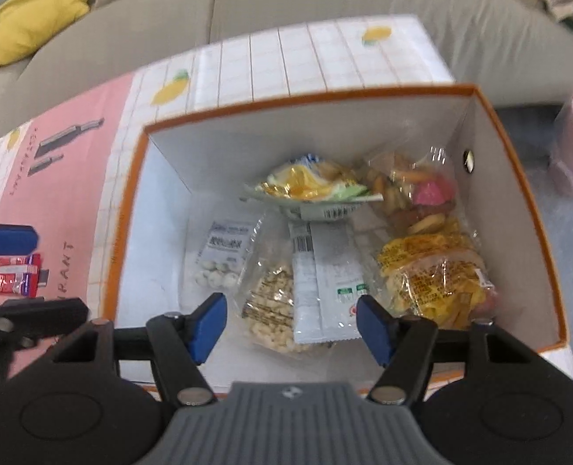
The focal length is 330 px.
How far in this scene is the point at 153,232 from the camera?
0.268 meters

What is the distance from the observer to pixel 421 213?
0.830 ft

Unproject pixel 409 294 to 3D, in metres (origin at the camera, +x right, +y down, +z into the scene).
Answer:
(0.081, 0.041, 0.205)

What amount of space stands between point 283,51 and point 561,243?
791mm

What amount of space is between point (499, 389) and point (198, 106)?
45.6cm

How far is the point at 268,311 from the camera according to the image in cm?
26.9

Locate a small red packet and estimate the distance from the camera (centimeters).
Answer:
(15,276), 35.3 centimeters

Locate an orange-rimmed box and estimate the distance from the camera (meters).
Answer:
(517, 173), 0.187 meters

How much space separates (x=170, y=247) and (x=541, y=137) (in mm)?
1016

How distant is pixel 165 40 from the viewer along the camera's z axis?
542 millimetres

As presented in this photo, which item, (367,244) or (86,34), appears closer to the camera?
(367,244)

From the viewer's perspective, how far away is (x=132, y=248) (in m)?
0.232

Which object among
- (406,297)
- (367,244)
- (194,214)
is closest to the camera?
(406,297)

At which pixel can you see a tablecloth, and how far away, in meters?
(297, 59), 0.433 meters

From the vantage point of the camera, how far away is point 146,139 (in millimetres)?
261

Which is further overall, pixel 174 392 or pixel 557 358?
pixel 557 358

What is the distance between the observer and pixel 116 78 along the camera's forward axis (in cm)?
51.4

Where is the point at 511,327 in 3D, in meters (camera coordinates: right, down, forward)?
(0.169, 0.073, 0.199)

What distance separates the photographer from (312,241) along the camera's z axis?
0.945 feet

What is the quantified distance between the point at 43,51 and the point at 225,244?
968 mm
